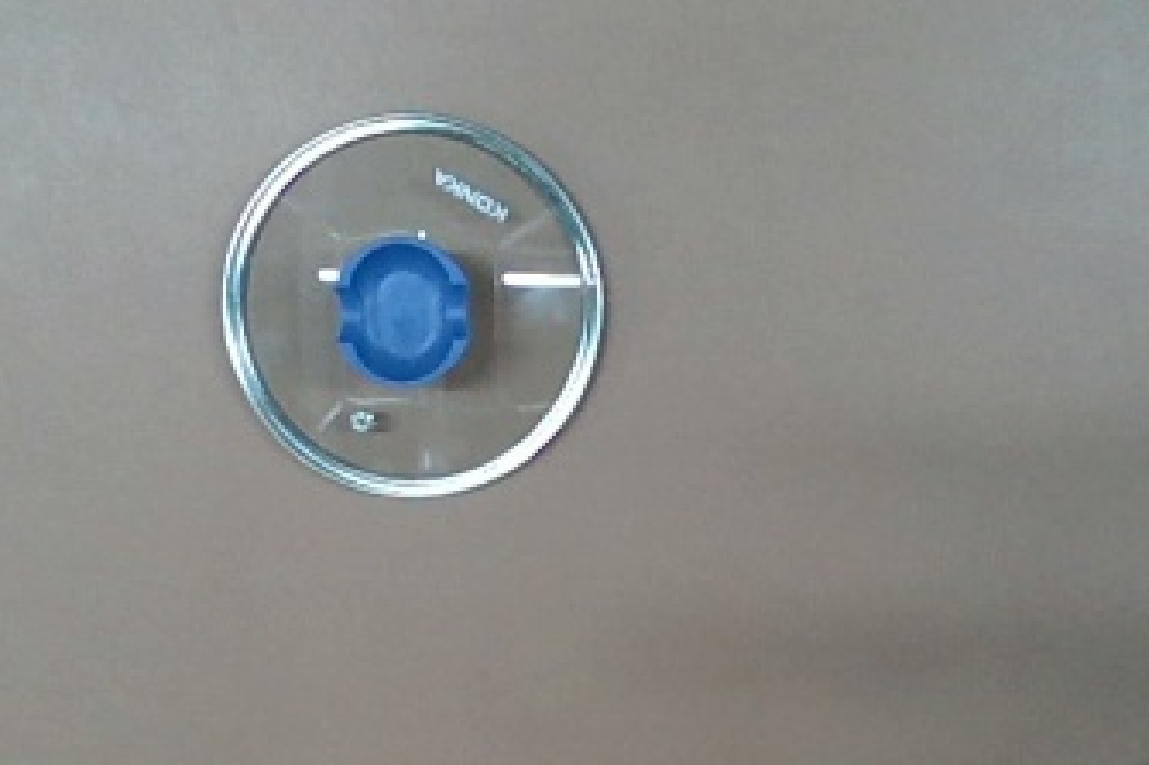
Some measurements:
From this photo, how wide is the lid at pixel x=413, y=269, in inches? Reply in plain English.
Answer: The width of the lid at pixel x=413, y=269 is 6.8 in.
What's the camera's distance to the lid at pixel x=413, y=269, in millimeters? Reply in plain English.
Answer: The lid at pixel x=413, y=269 has a depth from the camera of 549 mm.
